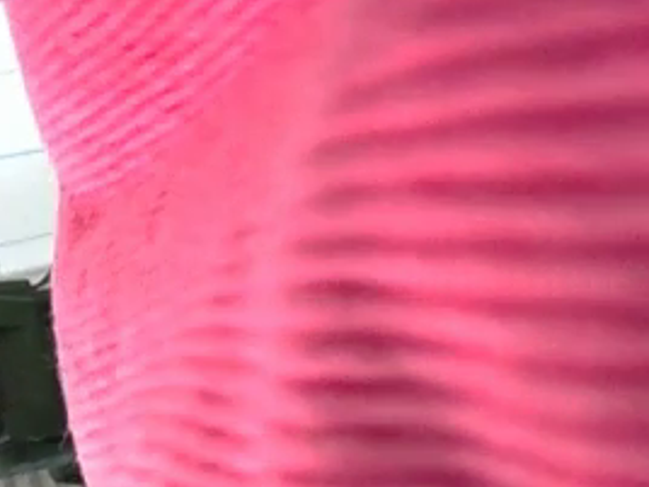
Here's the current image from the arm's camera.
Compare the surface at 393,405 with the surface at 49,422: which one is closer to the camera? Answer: the surface at 393,405
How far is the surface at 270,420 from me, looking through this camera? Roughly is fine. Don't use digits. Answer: sixty-five millimetres
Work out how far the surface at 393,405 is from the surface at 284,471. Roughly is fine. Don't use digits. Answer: nine millimetres
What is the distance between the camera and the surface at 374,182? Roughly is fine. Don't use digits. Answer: sixty-two millimetres
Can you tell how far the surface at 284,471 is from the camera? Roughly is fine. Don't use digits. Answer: sixty-five millimetres
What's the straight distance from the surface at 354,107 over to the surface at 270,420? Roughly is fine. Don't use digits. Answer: twenty-two millimetres
